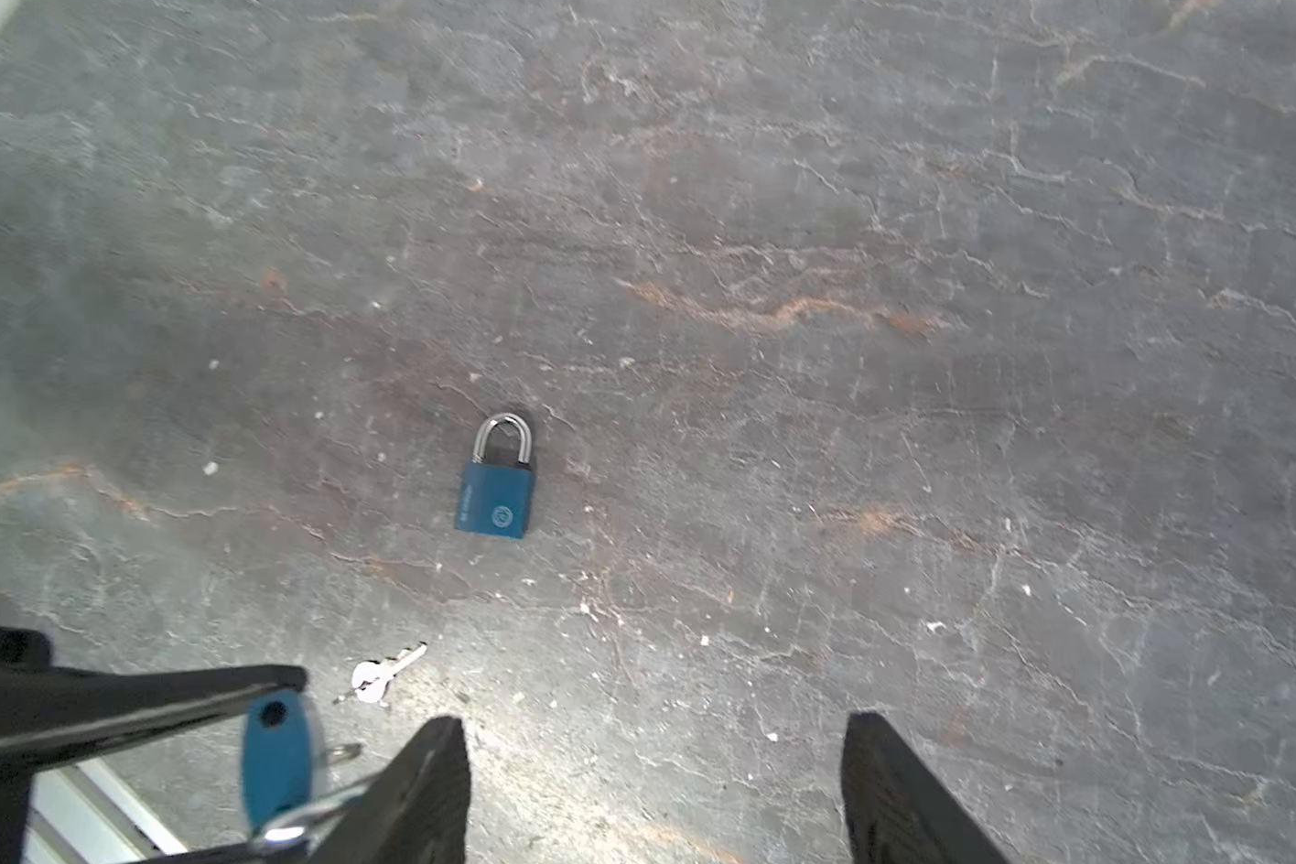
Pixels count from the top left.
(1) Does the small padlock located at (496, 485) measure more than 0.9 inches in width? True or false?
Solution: true
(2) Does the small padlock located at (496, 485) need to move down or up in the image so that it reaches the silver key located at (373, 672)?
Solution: down
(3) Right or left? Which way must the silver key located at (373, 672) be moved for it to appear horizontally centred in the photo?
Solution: right
